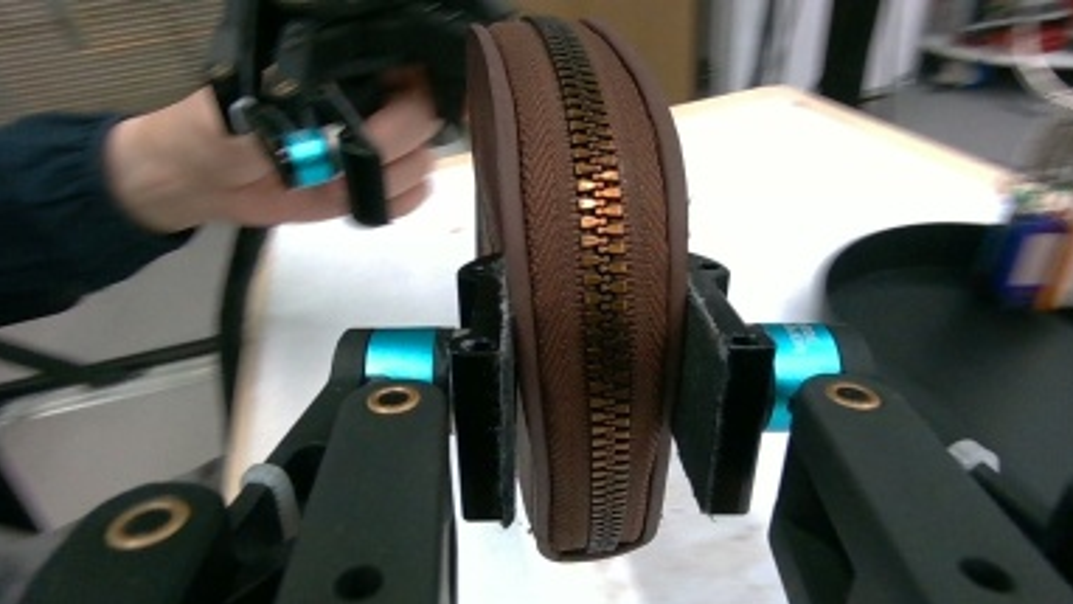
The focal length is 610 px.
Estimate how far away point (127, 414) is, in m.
1.409
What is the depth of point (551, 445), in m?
0.100
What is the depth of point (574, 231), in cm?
9.0
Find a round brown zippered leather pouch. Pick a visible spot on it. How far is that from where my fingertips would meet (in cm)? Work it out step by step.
Where the fingertips would meet: pixel (587, 371), depth ≈ 11.2 cm
Round brown zippered leather pouch: pixel (577, 161), depth ≈ 9.1 cm
Forward = object depth - fingertip depth = 9.1 - 11.2 = -2.1 cm
Right of the fingertips ≈ -0.3 cm
Down from the fingertips ≈ -3.3 cm
Distance = sqrt(forward^2 + right^2 + down^2) = sqrt((-2.1)^2 + (-0.3)^2 + (-3.3)^2) = 3.9 cm
